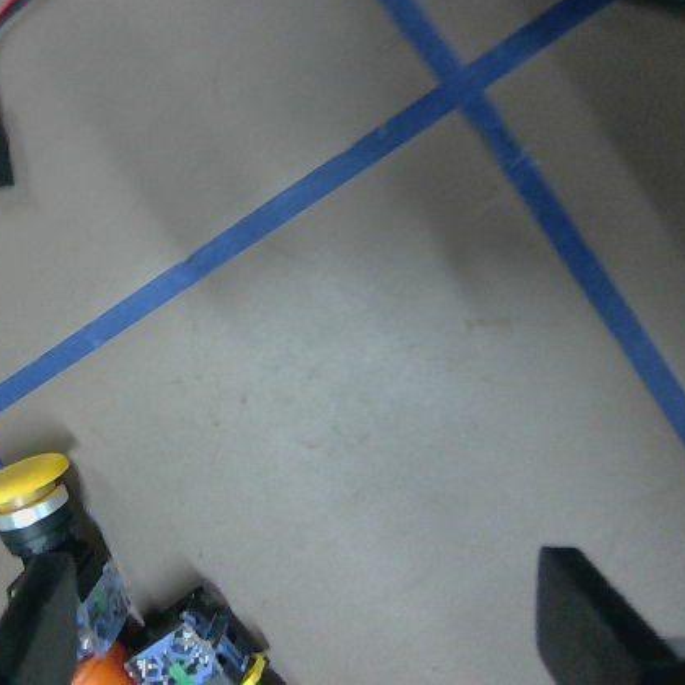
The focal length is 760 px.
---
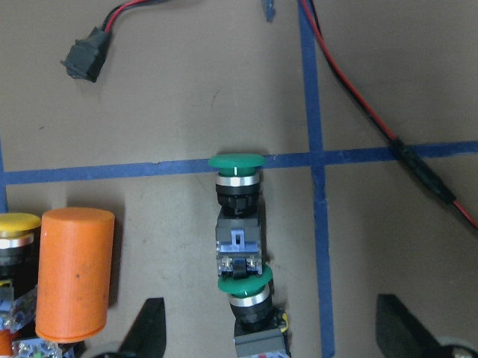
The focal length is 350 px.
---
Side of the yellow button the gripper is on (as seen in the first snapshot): right
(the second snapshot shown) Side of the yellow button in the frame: left.
